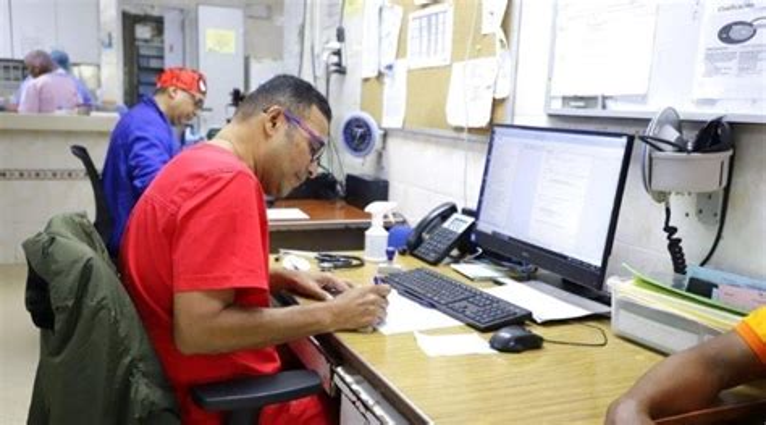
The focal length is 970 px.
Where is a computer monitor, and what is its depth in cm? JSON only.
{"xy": [553, 199], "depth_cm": 210.2}
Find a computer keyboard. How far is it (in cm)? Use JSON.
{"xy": [458, 299], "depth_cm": 203.8}
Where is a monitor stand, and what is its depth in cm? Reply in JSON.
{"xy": [571, 293], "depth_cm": 214.1}
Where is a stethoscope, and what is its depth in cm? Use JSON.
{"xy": [325, 259], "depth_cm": 243.9}
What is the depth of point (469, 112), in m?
2.696
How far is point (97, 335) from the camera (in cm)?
165.7
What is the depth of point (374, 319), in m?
1.897
